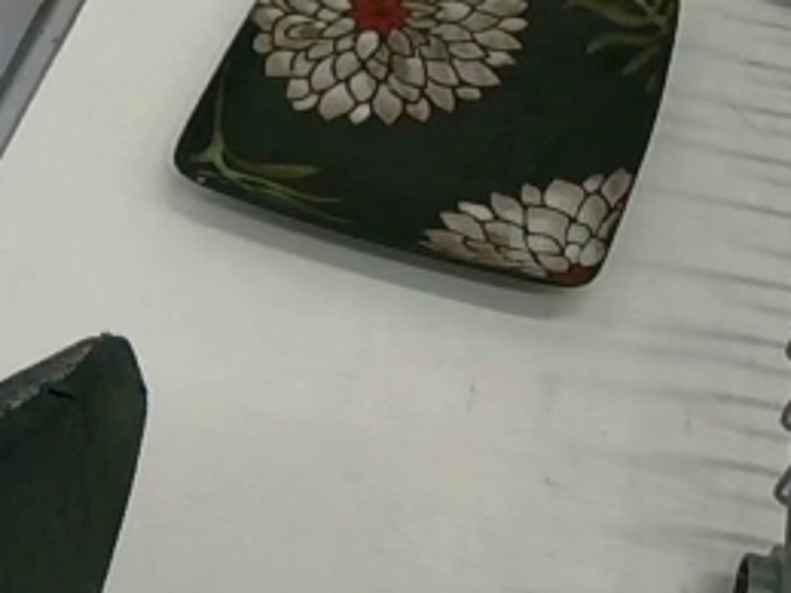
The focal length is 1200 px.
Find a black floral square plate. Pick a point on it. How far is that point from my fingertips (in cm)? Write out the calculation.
Where the fingertips would meet: pixel (461, 369), depth ≈ 14.9 cm
Black floral square plate: pixel (438, 87), depth ≈ 55.9 cm
Ahead = object depth − fingertip depth = 55.9 − 14.9 = 41.0 cm
Right of the fingertips ≈ -2.6 cm
Down from the fingertips ≈ -8.5 cm
Distance = √(ahead² + right² + down²) = √(41.0² + (-2.6)² + (-8.5)²) = 42.0 cm
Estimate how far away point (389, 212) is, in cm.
51.6
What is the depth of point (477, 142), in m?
0.54
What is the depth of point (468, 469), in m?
0.47
